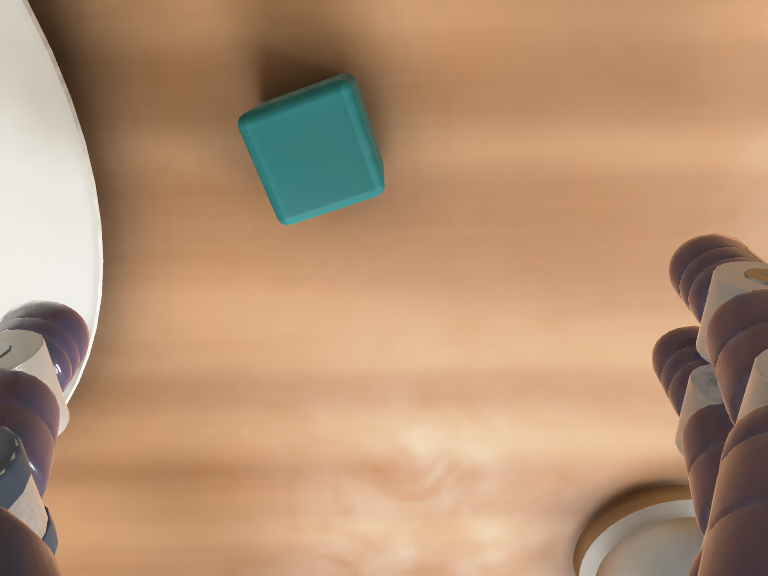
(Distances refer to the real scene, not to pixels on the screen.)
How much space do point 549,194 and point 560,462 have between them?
109 mm

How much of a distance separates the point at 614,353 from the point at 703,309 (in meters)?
0.094

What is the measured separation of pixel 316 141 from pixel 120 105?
0.219ft

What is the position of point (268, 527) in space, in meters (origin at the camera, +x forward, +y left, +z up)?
(0.229, 0.048, -0.100)

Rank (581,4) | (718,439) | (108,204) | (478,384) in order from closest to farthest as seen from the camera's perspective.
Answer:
(718,439) < (581,4) < (108,204) < (478,384)

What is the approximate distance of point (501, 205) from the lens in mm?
173

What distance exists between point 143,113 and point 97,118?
1.4 centimetres

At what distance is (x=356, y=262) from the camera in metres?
0.180

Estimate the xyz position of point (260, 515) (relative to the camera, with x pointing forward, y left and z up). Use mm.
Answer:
(226, 51, -94)

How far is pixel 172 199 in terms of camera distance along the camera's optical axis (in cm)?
17.1

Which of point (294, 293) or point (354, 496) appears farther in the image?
point (354, 496)

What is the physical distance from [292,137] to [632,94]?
0.100 meters

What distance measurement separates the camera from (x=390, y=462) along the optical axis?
8.48 inches

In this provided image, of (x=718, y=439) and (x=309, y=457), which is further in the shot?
(x=309, y=457)

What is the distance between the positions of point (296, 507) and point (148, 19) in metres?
0.182

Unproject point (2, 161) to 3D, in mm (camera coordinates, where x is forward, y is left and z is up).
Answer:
(149, 104, 34)

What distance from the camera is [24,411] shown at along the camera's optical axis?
0.091 m

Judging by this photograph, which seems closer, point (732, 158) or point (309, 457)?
point (732, 158)

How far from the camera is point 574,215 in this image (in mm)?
174

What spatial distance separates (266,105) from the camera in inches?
5.25

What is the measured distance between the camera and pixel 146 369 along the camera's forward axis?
196mm

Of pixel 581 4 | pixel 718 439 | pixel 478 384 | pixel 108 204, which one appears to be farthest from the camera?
pixel 478 384

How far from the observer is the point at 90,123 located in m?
0.161
